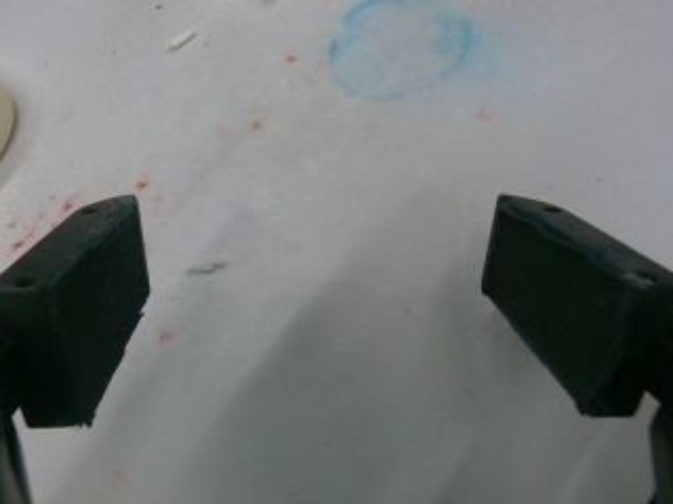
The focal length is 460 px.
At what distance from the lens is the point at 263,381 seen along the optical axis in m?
0.117

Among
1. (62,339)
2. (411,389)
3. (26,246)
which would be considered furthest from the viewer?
(26,246)

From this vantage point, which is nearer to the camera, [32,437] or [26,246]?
[32,437]

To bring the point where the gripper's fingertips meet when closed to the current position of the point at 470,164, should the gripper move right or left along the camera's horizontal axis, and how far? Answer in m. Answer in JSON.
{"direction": "right", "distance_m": 0.042}

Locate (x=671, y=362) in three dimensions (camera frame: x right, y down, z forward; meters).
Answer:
(0.047, 0.015, 0.068)

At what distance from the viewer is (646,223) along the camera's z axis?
0.111m

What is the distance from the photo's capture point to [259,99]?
0.158 meters

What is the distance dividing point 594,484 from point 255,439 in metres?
0.072

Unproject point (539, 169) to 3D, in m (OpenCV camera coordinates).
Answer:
(0.052, -0.021, 0.122)

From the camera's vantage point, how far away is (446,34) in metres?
0.148

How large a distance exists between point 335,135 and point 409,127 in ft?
0.074

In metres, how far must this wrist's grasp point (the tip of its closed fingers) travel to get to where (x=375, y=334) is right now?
0.030

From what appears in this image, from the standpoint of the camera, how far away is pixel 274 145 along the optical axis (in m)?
0.148

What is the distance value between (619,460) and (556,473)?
0.012 metres

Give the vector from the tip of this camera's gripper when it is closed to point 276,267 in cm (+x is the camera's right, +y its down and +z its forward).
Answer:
(-1.2, 0.9, 2.2)

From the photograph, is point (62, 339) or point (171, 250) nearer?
point (62, 339)

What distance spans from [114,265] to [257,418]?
0.177 ft

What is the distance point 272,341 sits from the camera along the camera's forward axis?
0.121 meters

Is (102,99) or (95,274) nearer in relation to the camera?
(95,274)

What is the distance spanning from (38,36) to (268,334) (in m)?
0.211

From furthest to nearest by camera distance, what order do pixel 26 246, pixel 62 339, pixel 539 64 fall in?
pixel 26 246 > pixel 539 64 > pixel 62 339

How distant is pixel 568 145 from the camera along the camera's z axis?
0.123m

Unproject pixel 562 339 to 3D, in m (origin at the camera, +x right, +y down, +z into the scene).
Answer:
(0.038, 0.015, 0.081)

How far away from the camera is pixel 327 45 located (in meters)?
0.160

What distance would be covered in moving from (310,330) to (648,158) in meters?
0.093

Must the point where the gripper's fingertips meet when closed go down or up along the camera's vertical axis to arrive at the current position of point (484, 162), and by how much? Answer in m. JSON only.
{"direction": "up", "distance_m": 0.020}

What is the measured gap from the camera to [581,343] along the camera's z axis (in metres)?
0.077
